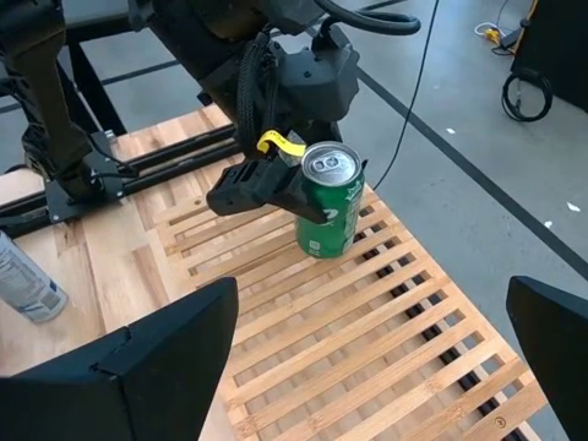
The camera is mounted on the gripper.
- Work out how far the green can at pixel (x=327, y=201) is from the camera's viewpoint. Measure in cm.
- 36 centimeters
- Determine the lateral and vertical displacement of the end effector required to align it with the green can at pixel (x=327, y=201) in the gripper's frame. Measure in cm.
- 2 centimeters to the left; 5 centimeters down
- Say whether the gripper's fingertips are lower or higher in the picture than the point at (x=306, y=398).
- higher
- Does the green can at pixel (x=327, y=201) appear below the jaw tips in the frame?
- no
